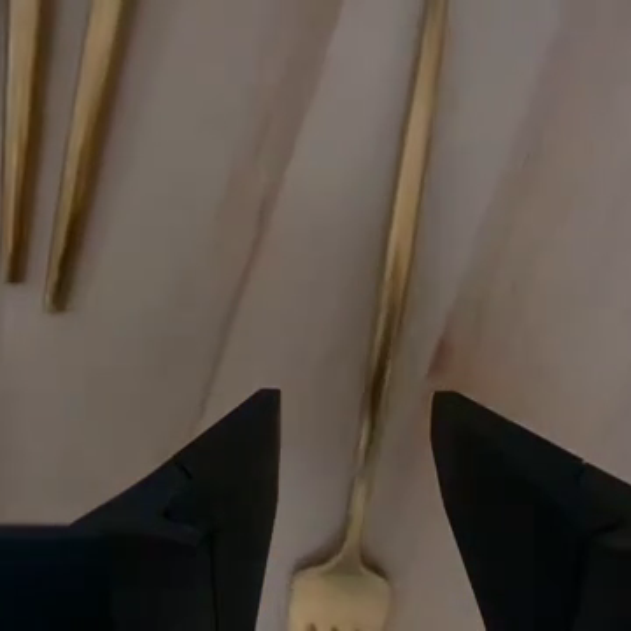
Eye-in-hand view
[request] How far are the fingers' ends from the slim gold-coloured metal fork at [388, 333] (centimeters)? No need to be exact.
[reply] 3
